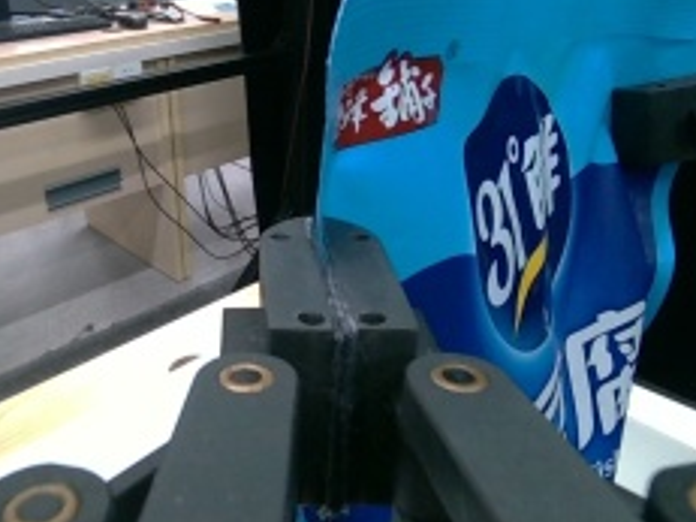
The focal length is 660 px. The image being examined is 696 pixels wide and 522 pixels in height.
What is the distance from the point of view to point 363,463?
3.45 inches

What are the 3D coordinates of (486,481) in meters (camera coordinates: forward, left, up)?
(0.060, -0.012, -0.019)

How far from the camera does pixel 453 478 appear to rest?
6.4cm

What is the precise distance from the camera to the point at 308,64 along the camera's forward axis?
1.50m

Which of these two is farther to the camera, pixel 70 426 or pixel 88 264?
pixel 88 264

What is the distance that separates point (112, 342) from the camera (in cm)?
162.9

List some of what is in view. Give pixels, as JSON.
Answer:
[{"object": "pouch", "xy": [513, 176]}]

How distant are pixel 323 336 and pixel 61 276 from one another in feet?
6.63

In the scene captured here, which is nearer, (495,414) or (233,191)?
(495,414)

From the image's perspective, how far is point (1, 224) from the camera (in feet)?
4.76

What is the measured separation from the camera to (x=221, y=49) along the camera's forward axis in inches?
66.98

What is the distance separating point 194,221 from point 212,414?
198.5 centimetres

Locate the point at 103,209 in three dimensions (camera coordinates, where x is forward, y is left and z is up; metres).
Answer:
(2.090, 0.817, 0.170)

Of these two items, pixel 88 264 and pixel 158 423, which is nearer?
pixel 158 423

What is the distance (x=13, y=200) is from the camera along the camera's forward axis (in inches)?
57.11

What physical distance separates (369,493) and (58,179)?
5.308ft

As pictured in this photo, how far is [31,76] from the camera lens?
1.33 metres

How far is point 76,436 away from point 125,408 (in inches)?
1.86
